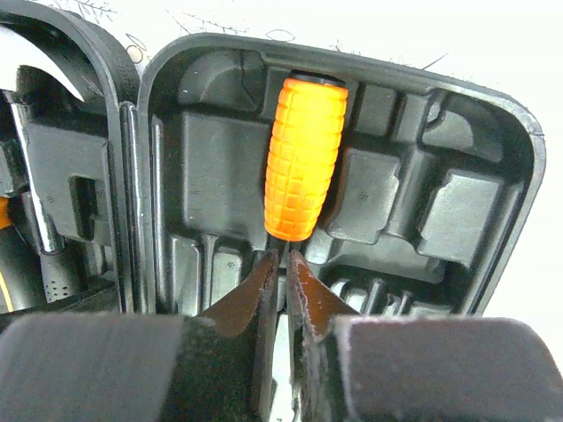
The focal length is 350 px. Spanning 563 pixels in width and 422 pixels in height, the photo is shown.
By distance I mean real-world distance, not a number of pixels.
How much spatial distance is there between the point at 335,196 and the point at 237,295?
0.06m

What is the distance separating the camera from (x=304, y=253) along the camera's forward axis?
0.15 m

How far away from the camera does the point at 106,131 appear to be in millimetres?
144

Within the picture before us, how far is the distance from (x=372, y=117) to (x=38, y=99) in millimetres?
139

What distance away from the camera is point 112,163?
0.456ft

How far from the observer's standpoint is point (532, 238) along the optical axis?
158 millimetres

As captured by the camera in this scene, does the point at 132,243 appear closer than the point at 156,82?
No

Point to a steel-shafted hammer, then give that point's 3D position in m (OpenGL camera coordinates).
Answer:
(32, 184), at (-0.116, 0.012, -0.162)

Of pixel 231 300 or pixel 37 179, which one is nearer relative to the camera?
pixel 231 300

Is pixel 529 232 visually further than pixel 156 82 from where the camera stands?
Yes

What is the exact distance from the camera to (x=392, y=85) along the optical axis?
0.11 meters

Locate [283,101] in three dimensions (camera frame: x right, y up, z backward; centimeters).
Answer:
(0.1, 3.7, -11.8)

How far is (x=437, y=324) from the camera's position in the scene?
0.109 feet

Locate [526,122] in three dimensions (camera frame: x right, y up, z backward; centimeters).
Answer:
(7.7, 2.8, -10.8)

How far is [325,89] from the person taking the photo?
113mm

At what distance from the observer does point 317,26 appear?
134mm

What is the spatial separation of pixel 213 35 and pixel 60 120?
0.09 meters

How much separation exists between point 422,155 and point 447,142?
0.52 inches
